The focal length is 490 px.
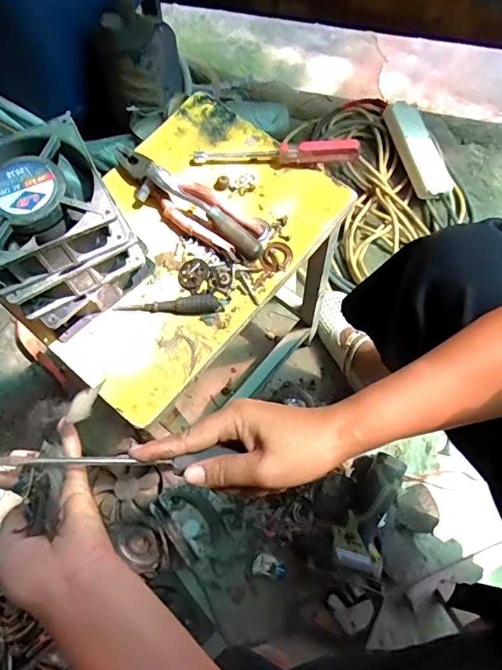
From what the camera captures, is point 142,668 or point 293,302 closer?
point 142,668

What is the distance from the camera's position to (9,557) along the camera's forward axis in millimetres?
323

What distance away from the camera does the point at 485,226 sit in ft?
1.47

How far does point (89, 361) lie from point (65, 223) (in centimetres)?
13.1

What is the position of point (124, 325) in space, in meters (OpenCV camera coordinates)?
(-0.125, -0.010, 0.484)

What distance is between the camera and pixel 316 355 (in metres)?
0.92

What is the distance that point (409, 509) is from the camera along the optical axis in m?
0.79

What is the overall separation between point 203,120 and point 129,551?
62.2 cm

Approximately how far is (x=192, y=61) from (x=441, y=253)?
983mm

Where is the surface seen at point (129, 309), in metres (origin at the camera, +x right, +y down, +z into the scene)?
(-0.120, -0.025, 0.485)

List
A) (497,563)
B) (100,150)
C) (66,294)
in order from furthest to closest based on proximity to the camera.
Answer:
1. (100,150)
2. (497,563)
3. (66,294)

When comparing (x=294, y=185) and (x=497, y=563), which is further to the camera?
(x=497, y=563)

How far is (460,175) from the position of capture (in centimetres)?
103.3

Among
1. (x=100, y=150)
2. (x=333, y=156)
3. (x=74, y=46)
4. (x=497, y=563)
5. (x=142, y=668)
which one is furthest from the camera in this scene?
(x=100, y=150)

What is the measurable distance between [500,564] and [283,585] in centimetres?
33.6

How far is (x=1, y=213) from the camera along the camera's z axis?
1.277 ft

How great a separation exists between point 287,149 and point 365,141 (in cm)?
62.6

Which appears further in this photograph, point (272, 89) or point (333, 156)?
point (272, 89)

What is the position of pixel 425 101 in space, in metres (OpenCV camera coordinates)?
(0.406, -0.544, 1.145)

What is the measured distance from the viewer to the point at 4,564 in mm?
320

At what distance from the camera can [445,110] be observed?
1.13 meters

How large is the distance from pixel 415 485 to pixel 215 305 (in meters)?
0.54

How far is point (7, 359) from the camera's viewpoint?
0.93 m
